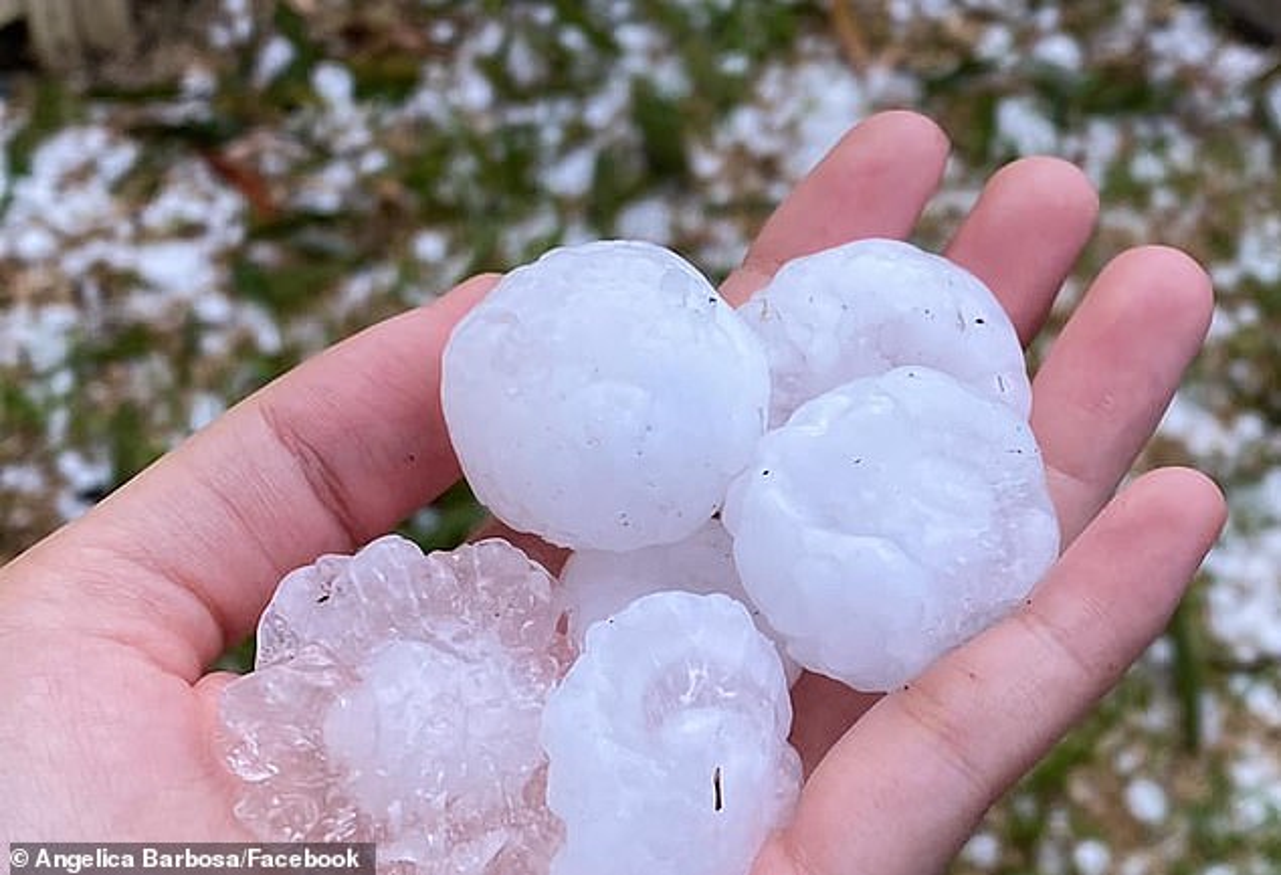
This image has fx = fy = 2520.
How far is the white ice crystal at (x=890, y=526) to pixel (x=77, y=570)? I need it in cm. 10.0cm or so.
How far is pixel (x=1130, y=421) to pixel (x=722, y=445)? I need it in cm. 6.0cm or so.
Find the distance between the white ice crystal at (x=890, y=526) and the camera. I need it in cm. Maybe 30.3cm.
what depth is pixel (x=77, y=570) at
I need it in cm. Estimated at 31.0cm.
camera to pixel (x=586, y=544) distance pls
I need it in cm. Pixel (x=586, y=544) sits about 31.4cm away.
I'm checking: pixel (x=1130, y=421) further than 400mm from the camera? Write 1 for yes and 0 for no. 0
